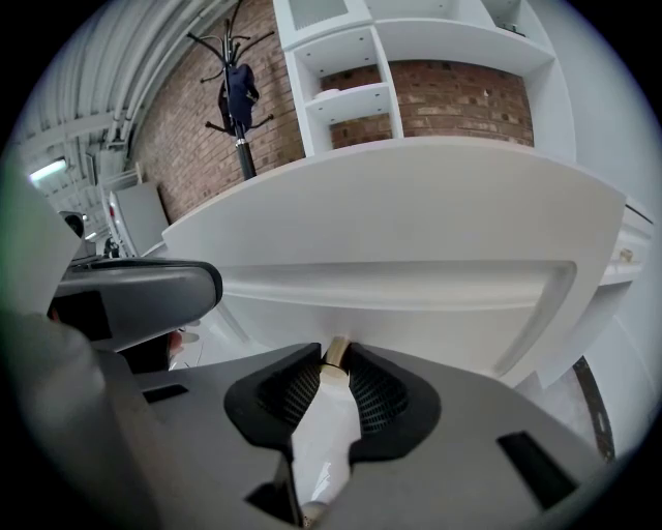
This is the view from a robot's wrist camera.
(1) Which is farther away in this picture, the spot at [211, 155] or the spot at [323, 150]? Format: JSON
Solution: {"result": "spot at [211, 155]"}
(2) Need to know how much deeper the spot at [218, 184] is than the coat stand at [245, 159]. I need it in cm. Format: JSON
Solution: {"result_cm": 46.4}
(3) I need to know which is nearer the camera, the spot at [382, 136] or the spot at [235, 159]. Format: JSON
Solution: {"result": "spot at [382, 136]"}
(4) From this vantage point, how far off is the spot at [213, 157] (cm)? Format: JSON
Solution: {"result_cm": 84.3}
